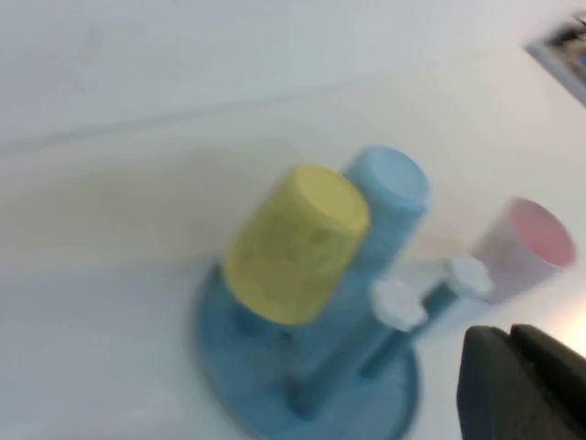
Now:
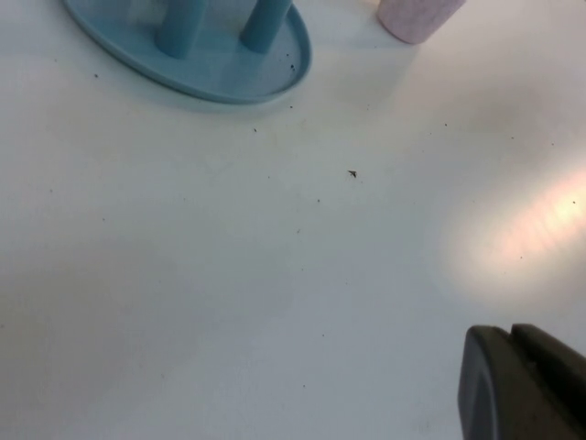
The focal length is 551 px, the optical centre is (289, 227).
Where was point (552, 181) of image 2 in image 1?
out of view
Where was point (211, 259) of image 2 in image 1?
out of view
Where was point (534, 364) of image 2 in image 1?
on the gripper
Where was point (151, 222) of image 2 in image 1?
out of view
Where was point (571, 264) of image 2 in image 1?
out of view
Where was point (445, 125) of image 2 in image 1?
hidden
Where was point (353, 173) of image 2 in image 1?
out of view
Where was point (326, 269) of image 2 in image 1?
out of view
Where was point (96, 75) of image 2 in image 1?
out of view
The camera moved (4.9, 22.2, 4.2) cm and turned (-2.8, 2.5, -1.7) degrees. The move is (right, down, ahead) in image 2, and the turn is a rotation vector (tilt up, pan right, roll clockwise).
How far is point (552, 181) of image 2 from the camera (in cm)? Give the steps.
In image 1: out of view, so can't triangulate
Estimated depth ≈ 50.0 cm
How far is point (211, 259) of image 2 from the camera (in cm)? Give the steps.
In image 1: out of view, so can't triangulate
Estimated depth ≈ 28.4 cm
